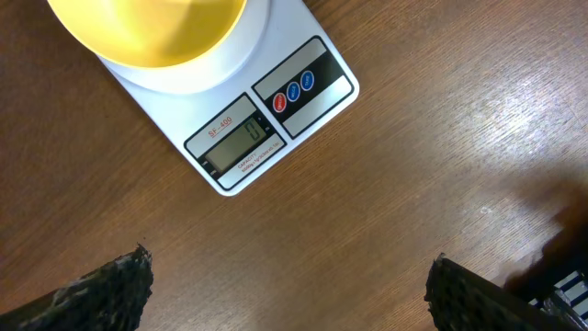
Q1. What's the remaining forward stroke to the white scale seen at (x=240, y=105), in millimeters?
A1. 169 millimeters.

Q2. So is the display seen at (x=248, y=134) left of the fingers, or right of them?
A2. Pretty sure it's left.

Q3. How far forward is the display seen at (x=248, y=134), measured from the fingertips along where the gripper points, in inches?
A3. Still 6.5 inches.

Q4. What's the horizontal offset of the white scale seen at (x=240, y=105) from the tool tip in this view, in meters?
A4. Close to 0.044 meters to the left.

